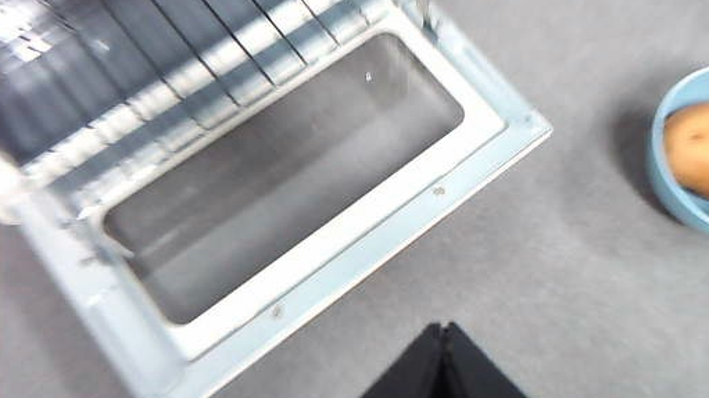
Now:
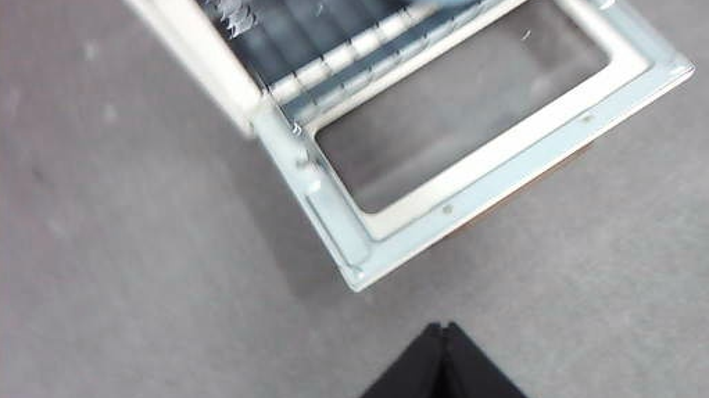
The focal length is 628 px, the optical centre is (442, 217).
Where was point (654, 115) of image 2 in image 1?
[513, 172]
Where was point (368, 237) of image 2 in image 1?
[177, 357]
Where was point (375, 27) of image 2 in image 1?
[167, 78]
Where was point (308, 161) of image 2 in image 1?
[93, 257]
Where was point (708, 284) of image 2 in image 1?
[576, 366]
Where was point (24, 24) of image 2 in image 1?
out of view
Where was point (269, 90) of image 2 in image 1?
[30, 170]
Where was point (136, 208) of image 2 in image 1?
out of view
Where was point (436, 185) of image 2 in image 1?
[263, 280]
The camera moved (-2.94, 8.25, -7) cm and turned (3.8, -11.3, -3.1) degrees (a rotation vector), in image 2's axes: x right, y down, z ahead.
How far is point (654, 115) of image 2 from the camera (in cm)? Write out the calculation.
Same point in image 1: (513, 172)
Lens distortion: small
Corrected for the turn = (513, 172) rotated by (-3.8, 11.3, 3.1) degrees = (644, 220)
Parallax in y = 220 - 115 = 105 px
Pixels from centre = 220 - 217 = 3 px
Depth = (focal length × move down - pixels from centre × move ahead) / parallax = (628 × 8.25 - 3 × (-7)) / 105 = (5181 - (-21)) / 105 = 5202 / 105 = 49.5 cm
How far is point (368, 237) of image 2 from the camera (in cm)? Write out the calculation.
Same point in image 1: (177, 357)
Lens distortion: small
Corrected for the turn = (177, 357) rotated by (-3.8, 11.3, 3.1) degrees = (303, 381)
Parallax in y = 381 - 237 = 144 px
Pixels from centre = 381 - 217 = 164 px
Depth = (focal length × move down - pixels from centre × move ahead) / parallax = (628 × 8.25 - 164 × (-7)) / 144 = (5181 - (-1148)) / 144 = 6329 / 144 = 44.0 cm
